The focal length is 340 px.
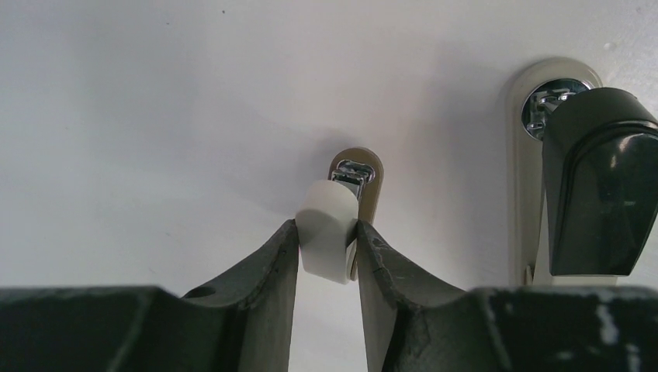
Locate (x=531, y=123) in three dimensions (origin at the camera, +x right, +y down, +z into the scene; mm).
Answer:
(92, -30, 154)

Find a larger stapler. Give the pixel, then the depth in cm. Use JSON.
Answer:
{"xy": [590, 186], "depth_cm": 10.1}

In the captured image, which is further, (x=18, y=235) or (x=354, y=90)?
(x=18, y=235)

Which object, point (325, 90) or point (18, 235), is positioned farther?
point (18, 235)

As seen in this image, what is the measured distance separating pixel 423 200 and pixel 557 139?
8.6cm

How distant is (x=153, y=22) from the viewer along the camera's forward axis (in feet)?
0.602

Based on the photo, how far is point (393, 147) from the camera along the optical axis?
0.180m

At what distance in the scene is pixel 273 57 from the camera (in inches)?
6.91

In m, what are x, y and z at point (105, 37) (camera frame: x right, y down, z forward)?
(-0.133, -0.089, 0.195)

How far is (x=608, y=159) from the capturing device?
3.75 inches

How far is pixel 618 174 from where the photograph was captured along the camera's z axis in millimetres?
97

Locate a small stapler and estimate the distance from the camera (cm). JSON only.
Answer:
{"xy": [326, 237], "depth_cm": 14.6}

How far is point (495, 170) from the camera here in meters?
0.171

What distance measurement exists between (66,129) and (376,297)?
25.6 cm

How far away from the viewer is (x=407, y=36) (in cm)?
15.6

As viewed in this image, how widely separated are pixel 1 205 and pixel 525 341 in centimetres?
39.5

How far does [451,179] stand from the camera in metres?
0.179

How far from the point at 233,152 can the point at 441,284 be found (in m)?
0.160
